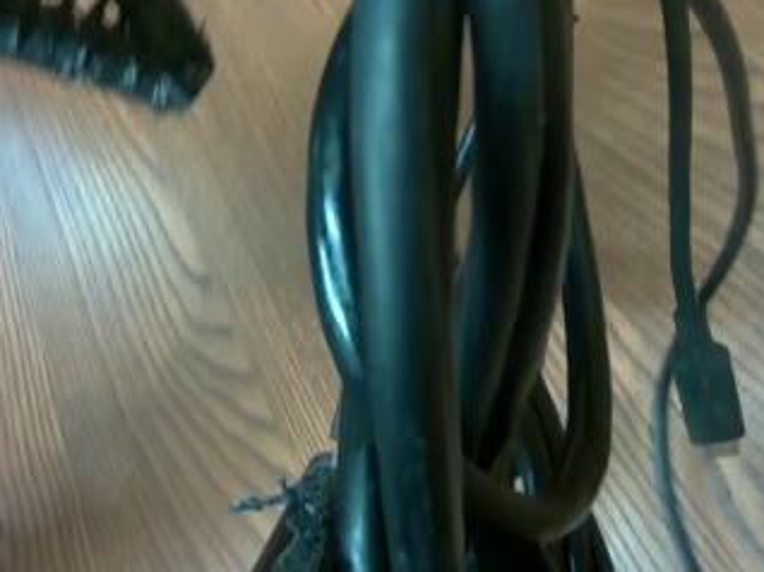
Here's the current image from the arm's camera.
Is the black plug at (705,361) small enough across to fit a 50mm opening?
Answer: yes
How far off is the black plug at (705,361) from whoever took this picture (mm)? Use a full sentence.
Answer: The camera is separated from the black plug at (705,361) by 317mm.
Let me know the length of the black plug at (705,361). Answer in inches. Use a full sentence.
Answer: The length of the black plug at (705,361) is about 2.1in.
